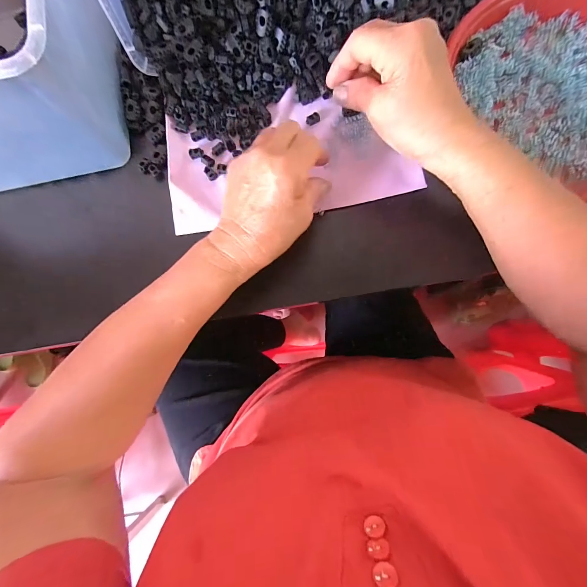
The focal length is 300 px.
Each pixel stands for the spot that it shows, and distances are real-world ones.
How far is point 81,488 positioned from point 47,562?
5.2cm

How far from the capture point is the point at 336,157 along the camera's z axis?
318mm

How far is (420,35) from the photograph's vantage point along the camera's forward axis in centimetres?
19.8

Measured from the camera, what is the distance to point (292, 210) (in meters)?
0.23

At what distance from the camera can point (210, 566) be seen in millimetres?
176

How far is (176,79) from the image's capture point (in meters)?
0.31

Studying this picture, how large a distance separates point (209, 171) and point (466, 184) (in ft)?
0.81

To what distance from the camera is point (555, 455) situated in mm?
190

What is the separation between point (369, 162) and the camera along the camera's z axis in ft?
1.03

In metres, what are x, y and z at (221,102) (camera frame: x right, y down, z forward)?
(-0.077, -0.206, 0.320)

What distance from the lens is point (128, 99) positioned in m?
0.33

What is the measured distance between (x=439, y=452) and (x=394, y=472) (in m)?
0.03

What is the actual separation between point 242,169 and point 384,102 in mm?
117

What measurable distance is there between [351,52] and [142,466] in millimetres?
1222

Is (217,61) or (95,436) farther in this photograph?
(217,61)

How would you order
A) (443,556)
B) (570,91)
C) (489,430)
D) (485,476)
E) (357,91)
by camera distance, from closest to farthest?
(443,556)
(485,476)
(489,430)
(357,91)
(570,91)

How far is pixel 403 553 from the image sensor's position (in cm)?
16.1

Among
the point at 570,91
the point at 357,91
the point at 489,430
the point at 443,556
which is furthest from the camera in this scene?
the point at 570,91

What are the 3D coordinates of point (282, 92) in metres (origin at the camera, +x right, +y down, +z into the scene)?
(-0.012, -0.220, 0.325)

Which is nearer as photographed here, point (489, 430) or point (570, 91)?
point (489, 430)

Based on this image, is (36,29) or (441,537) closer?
(441,537)

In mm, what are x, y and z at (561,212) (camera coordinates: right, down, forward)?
(199, -60, 221)

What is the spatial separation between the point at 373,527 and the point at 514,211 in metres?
0.24
